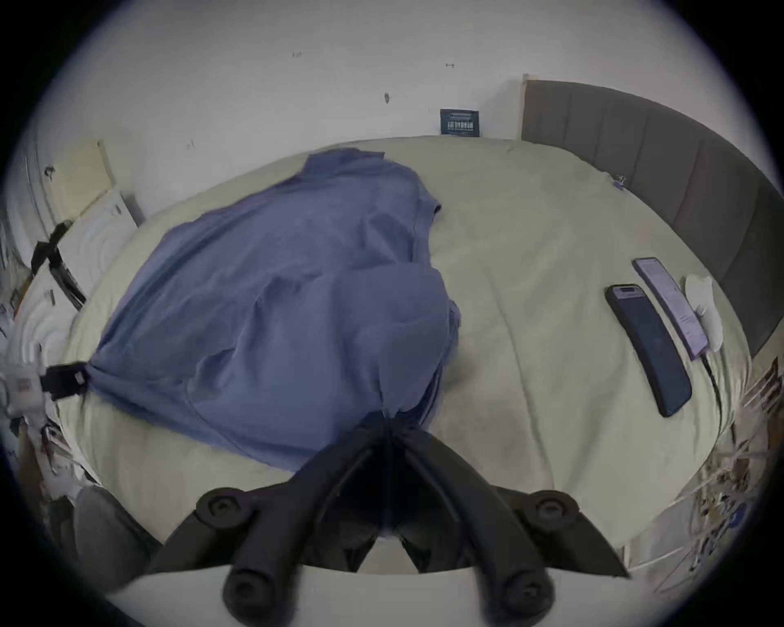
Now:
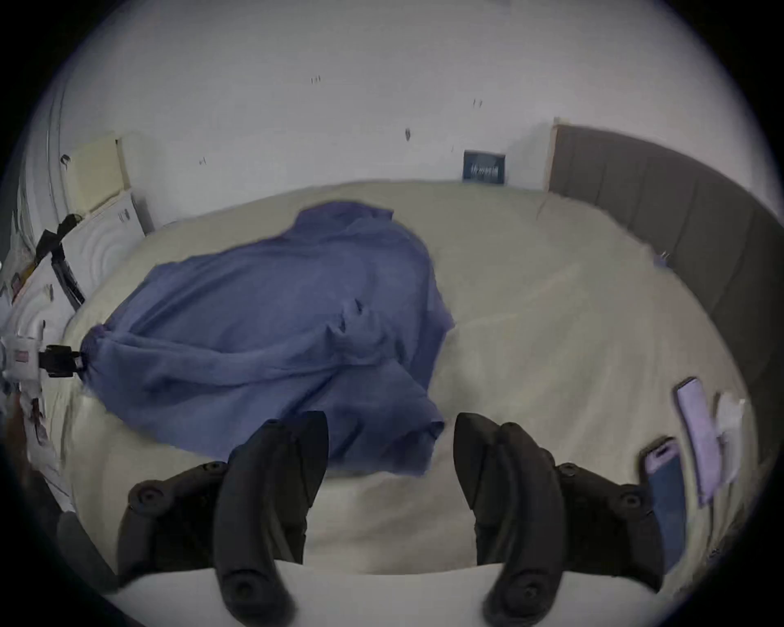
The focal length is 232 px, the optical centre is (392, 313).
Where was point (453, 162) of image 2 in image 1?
[431, 120]
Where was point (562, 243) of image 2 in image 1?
[527, 168]
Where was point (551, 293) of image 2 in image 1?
[515, 192]
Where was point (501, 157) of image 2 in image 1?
[475, 112]
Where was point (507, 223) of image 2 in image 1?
[480, 158]
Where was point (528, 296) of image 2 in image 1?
[497, 194]
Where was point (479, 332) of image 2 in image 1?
[462, 210]
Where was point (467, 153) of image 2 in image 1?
[443, 111]
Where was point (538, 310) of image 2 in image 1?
[505, 200]
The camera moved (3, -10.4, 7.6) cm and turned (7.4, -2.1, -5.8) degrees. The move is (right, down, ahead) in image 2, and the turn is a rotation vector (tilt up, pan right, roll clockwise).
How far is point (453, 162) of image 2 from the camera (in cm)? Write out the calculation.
In image 1: (431, 120)
Lens distortion: too large to triangulate
Depth ≈ 77.0 cm
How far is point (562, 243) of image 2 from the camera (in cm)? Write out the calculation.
In image 1: (527, 168)
Lens distortion: too large to triangulate
Depth ≈ 32.0 cm
